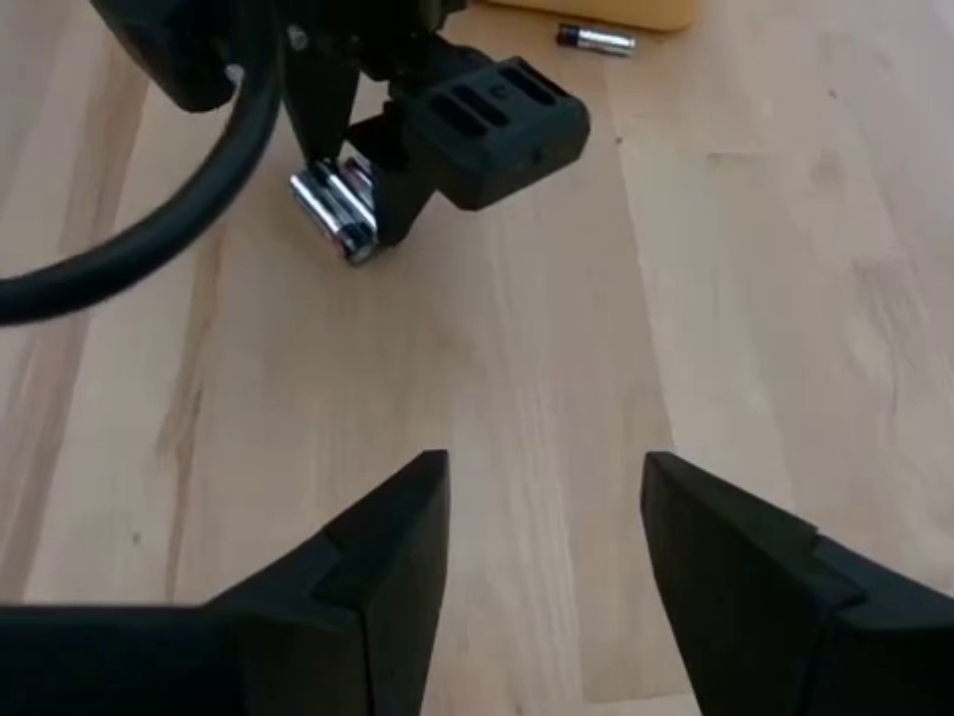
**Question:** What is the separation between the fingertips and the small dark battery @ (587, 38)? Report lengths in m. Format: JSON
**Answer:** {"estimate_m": 0.321}

